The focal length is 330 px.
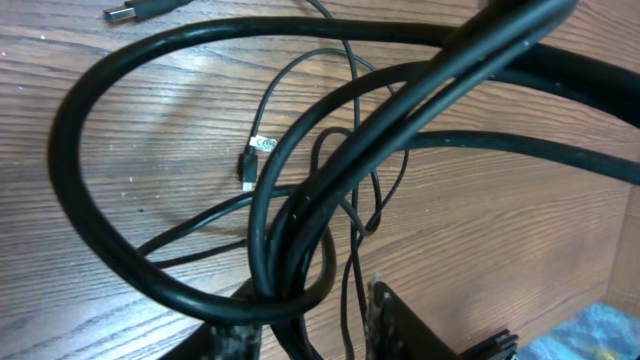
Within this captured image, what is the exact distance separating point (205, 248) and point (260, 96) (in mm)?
120

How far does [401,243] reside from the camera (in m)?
0.350

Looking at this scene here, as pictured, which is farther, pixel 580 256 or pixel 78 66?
pixel 580 256

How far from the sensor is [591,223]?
0.606 metres

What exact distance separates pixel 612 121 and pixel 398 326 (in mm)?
714

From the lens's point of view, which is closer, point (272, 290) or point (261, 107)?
point (272, 290)

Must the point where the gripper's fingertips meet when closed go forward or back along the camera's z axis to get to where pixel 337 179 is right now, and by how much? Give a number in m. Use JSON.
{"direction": "back", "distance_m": 0.018}

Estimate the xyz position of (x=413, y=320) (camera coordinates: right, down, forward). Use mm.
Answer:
(19, 29, 68)

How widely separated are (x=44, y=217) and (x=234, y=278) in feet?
0.424

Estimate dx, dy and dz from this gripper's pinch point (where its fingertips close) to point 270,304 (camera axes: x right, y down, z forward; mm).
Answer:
(-12, -3, -15)

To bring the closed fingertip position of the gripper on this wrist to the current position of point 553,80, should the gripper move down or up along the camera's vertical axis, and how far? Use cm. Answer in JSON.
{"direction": "up", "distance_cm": 5.5}

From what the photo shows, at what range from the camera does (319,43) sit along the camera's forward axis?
255mm

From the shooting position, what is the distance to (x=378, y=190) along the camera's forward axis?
1.038 ft

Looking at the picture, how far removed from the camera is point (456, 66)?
0.066m

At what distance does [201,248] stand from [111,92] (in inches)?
4.68

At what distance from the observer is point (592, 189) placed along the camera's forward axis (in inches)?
22.77

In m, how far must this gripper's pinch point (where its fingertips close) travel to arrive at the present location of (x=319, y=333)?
0.248

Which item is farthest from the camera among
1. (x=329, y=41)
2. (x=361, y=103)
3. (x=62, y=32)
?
(x=361, y=103)

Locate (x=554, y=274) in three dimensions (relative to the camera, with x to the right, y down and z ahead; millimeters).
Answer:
(412, 166, 568)

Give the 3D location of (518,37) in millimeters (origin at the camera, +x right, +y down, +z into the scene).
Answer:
(39, -28, 64)

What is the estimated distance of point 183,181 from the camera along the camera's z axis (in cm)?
22.4

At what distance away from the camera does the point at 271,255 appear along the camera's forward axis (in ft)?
0.280

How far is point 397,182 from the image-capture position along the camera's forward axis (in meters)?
0.327

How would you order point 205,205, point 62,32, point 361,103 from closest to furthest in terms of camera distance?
point 62,32, point 205,205, point 361,103

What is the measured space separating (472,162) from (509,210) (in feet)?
0.400

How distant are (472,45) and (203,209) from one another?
0.211 metres

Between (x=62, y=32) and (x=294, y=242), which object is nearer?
(x=294, y=242)
